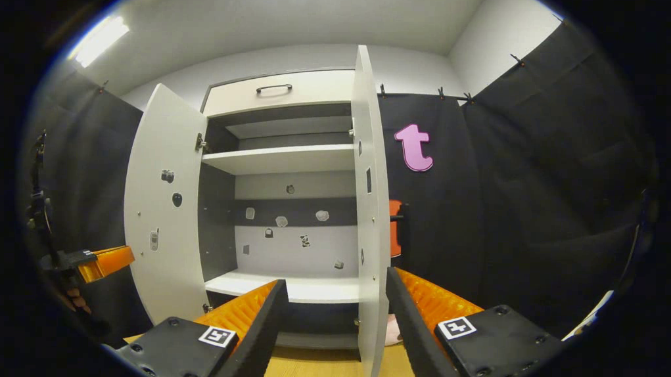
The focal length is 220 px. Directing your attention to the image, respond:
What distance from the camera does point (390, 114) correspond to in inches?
41.76

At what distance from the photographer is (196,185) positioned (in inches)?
20.65

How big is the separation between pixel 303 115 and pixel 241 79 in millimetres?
291

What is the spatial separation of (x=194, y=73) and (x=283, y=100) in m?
2.02

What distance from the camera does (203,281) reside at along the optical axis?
0.48 metres

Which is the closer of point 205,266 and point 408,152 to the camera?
point 205,266

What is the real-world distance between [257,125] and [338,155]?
345 mm

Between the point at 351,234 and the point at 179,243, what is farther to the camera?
the point at 351,234

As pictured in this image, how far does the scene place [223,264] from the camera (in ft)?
2.08

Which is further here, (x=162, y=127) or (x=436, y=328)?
(x=162, y=127)

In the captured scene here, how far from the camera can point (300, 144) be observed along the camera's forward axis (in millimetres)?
812

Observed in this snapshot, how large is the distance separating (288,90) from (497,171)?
98.1 cm

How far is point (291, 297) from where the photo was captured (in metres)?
0.49

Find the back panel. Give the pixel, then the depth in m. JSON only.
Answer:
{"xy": [293, 237], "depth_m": 0.771}

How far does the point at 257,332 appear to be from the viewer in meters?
0.07

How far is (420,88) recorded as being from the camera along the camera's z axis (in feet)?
5.20

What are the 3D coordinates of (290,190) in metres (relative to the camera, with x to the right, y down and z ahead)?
(-0.173, 0.007, 0.803)

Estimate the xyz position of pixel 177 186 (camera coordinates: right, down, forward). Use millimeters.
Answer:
(-412, -6, 434)
